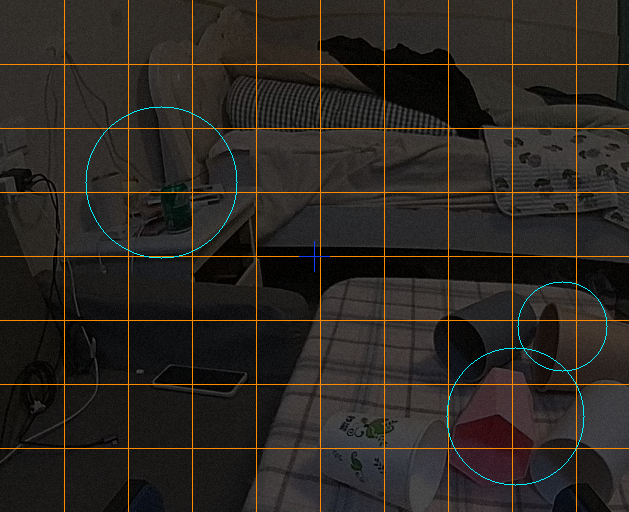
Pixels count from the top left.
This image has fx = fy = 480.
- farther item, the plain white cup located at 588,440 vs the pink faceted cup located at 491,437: The pink faceted cup
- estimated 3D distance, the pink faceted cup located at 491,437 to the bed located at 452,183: 46.6 inches
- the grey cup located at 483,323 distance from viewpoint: 17.1 inches
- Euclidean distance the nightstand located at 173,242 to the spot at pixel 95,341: 11.5 inches
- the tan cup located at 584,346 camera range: 15.0 inches
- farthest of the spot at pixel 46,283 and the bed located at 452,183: The bed located at 452,183
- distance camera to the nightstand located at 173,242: 40.9 inches
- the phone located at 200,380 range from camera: 31.5 inches
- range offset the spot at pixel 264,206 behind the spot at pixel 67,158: 16.2 inches
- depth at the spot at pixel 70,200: 44.4 inches
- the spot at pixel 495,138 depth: 55.2 inches
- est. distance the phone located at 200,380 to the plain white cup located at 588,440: 26.2 inches
